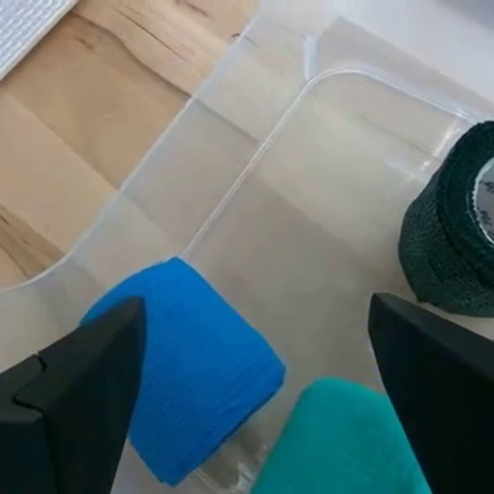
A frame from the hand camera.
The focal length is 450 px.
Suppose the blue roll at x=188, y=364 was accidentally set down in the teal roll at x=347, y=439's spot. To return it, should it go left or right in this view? Left.
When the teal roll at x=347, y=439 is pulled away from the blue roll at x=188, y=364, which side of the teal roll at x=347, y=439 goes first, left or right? Right.
